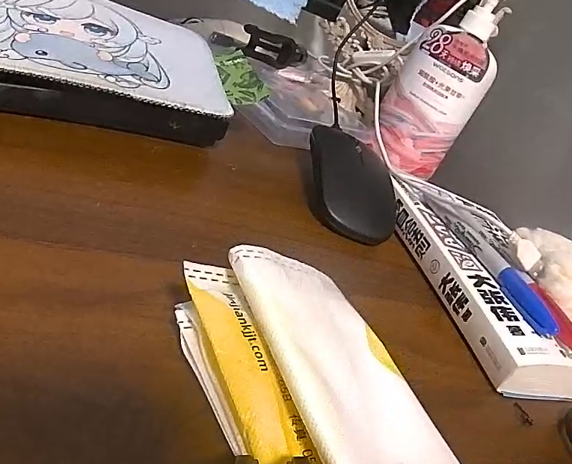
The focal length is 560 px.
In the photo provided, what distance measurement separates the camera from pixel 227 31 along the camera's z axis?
19.95 inches

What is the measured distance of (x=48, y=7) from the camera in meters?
0.348

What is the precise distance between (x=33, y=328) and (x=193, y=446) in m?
0.068

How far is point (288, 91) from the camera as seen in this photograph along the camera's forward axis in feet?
1.511

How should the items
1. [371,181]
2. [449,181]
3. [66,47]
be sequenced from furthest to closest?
[449,181]
[371,181]
[66,47]

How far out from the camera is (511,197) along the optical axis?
465mm

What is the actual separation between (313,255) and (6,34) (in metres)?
0.225

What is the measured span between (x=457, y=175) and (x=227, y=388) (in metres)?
0.415

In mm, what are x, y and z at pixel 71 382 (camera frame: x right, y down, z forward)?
(-68, 46, 163)

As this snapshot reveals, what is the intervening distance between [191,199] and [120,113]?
70 mm

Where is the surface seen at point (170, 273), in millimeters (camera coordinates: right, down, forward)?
(-49, 17, 231)

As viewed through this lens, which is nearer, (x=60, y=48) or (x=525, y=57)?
(x=60, y=48)

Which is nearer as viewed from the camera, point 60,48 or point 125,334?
point 125,334

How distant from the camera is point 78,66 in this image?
295 millimetres

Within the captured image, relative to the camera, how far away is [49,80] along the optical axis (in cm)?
27.8

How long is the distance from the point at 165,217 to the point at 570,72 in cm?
37.1

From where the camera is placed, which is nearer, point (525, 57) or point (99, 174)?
point (99, 174)

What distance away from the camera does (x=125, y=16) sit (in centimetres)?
39.6

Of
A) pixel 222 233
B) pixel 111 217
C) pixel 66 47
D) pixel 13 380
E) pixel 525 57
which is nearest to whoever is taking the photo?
pixel 13 380

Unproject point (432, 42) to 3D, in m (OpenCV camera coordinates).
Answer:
(0.118, -0.159, 0.430)

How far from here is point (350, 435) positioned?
0.167 meters

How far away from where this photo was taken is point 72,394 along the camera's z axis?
0.159m

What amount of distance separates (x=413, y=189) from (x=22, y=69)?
0.868ft
